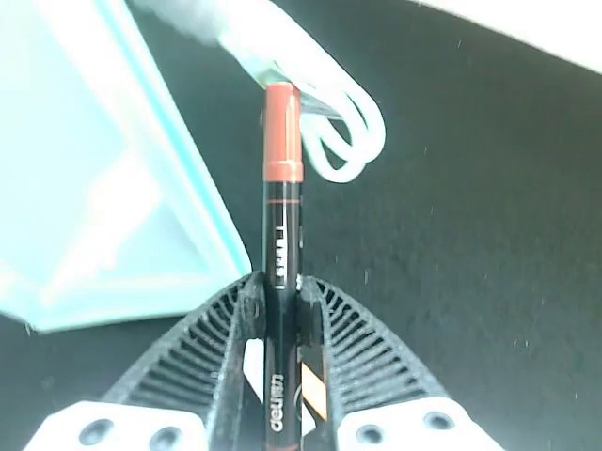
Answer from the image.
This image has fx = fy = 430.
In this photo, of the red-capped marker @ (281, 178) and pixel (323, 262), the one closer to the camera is the red-capped marker @ (281, 178).
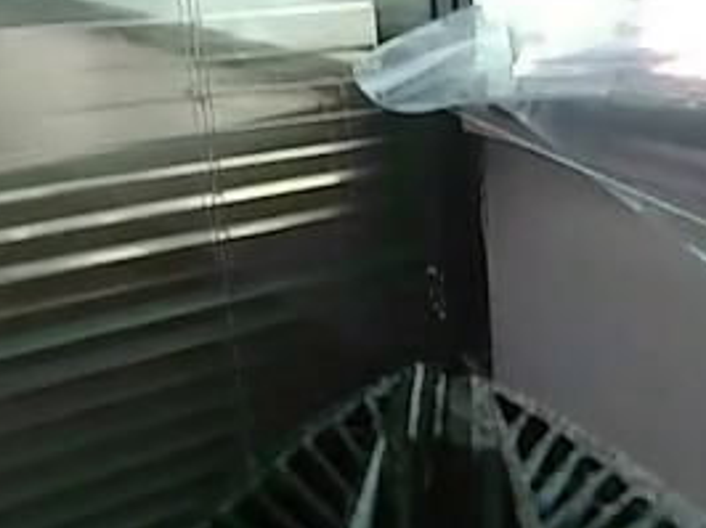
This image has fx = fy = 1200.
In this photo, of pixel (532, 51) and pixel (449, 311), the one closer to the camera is pixel (532, 51).
